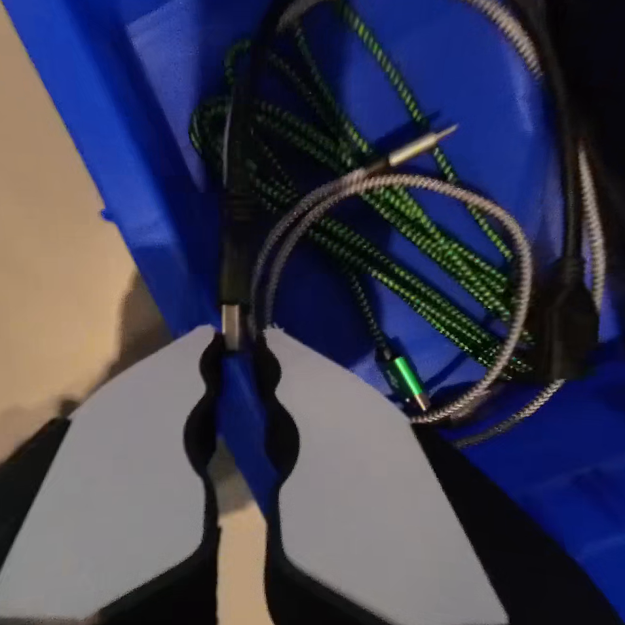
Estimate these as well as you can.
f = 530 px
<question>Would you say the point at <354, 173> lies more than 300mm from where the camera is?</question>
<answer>no</answer>
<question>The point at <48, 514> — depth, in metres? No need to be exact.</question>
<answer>About 0.07m from the camera.</answer>
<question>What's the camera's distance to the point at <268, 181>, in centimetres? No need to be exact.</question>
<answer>The camera is 19cm from the point at <268, 181>.</answer>
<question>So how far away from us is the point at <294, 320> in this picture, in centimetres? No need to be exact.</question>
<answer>21cm, roughly.</answer>
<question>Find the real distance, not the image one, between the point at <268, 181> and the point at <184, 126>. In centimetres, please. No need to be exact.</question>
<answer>It comes to 4cm.</answer>
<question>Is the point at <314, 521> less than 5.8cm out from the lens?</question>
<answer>no</answer>
